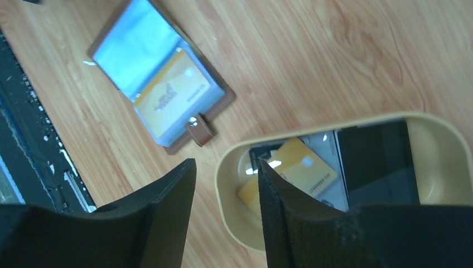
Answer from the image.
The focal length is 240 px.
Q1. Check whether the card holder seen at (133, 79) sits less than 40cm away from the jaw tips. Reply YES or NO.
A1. YES

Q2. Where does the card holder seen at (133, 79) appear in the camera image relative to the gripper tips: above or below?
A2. above

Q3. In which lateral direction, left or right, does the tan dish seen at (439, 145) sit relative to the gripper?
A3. right

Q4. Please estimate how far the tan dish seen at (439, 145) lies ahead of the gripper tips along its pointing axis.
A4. about 3.9cm

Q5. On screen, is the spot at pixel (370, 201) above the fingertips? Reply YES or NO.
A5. NO

